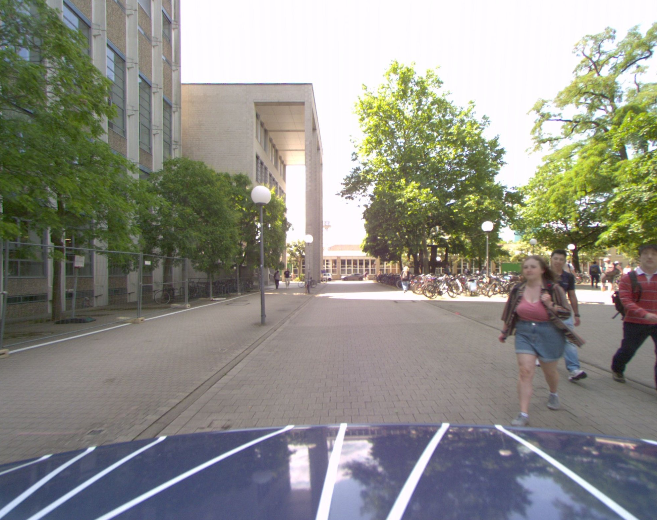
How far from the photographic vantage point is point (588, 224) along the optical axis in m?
37.0

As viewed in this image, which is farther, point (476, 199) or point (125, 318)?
point (476, 199)

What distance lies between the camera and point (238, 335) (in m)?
7.86

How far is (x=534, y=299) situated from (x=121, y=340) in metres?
8.34

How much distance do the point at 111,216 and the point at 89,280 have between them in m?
11.5

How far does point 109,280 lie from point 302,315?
14.7 metres

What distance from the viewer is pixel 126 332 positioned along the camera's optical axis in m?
8.23

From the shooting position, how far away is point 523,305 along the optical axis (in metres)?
2.99

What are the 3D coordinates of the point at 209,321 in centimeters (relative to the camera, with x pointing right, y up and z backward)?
(-383, -201, -1000)

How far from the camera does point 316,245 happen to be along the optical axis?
33.7 m

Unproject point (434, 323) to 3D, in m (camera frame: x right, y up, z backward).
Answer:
(3.21, -1.91, -8.85)

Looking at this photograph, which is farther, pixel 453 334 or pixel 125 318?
pixel 125 318

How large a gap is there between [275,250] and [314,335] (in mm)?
16478

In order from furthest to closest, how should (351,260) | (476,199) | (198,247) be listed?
(351,260) → (476,199) → (198,247)

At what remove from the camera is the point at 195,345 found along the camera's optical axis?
685 centimetres

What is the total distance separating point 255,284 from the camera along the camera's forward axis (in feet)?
90.1

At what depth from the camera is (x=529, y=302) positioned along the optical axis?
295cm

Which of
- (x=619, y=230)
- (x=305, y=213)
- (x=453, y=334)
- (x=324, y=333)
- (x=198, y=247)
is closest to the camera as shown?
(x=453, y=334)

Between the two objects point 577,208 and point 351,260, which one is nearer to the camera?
point 577,208

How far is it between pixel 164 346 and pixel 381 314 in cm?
698

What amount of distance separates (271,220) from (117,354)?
14441 millimetres

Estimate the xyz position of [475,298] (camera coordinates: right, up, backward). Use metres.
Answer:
(7.50, -1.95, -14.88)

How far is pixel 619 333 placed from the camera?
3407mm
